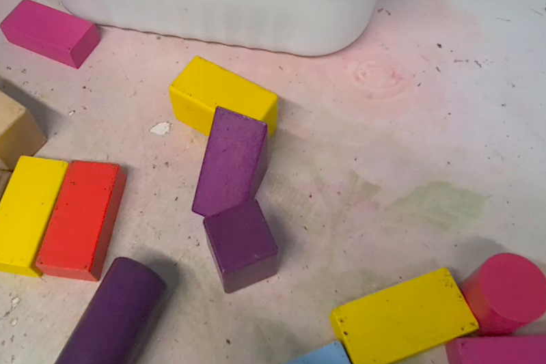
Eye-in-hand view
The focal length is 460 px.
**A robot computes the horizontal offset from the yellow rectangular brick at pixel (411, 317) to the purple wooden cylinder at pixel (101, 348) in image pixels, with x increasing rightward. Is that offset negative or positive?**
negative

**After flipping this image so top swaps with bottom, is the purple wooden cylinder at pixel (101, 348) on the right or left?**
left

